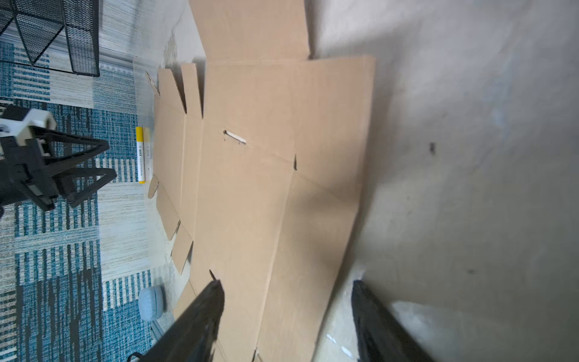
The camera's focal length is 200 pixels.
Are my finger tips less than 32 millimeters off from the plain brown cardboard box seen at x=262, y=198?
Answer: nope
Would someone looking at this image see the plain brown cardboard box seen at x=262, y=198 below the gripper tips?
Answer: nope
